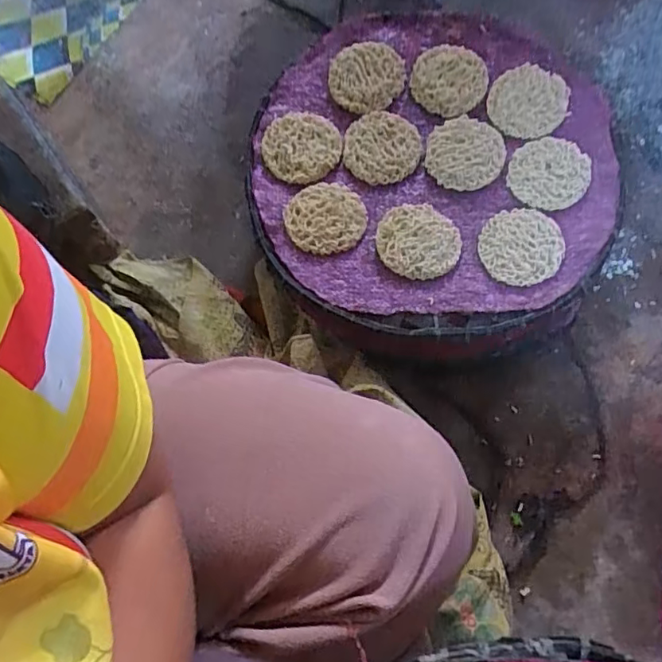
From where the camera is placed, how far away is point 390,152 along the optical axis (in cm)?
54.4

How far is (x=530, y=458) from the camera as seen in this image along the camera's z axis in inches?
21.10

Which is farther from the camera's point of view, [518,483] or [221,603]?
[518,483]

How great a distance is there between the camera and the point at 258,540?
1.140 feet

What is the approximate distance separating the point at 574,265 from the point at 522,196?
84mm

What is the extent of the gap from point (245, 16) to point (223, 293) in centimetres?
33.5

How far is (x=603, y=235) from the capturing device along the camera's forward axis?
513 mm

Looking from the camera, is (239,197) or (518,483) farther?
(239,197)

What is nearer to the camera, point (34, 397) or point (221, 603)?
point (34, 397)

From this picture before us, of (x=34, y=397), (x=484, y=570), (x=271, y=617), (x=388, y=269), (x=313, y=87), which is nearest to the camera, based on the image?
(x=34, y=397)

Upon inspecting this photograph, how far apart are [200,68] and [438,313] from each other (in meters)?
0.419

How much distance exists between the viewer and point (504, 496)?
531 millimetres

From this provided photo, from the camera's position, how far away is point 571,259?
1.661 feet

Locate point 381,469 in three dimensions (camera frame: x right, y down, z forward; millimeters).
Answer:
(32, 89, 360)

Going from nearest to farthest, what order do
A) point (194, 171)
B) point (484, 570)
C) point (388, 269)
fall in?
point (484, 570) < point (388, 269) < point (194, 171)

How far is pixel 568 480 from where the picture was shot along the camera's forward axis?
20.75 inches

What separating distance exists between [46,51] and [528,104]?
559 millimetres

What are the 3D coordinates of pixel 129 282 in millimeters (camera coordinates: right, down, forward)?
(-205, -50, 573)

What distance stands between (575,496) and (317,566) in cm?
30.0

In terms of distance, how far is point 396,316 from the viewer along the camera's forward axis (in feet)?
1.659

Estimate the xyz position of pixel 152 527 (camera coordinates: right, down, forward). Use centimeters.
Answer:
(-10.0, 11.0, 31.5)

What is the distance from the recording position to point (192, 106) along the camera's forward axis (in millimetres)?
654

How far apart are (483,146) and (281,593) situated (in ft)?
1.404
